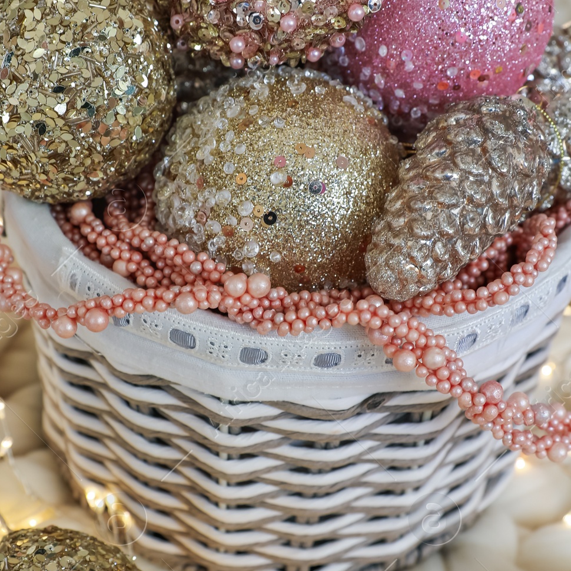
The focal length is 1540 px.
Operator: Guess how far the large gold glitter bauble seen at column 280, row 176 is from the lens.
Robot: The camera is separated from the large gold glitter bauble seen at column 280, row 176 by 503 millimetres.
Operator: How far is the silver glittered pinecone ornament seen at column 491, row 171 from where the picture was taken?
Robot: The camera is separated from the silver glittered pinecone ornament seen at column 491, row 171 by 497 millimetres.
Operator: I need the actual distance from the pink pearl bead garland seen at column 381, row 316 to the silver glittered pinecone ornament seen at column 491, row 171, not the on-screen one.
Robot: A straight line from the pink pearl bead garland seen at column 381, row 316 to the silver glittered pinecone ornament seen at column 491, row 171 would be 63 millimetres long.
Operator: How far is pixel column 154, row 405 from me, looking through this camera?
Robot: Pixel column 154, row 405 sits 517 millimetres from the camera.
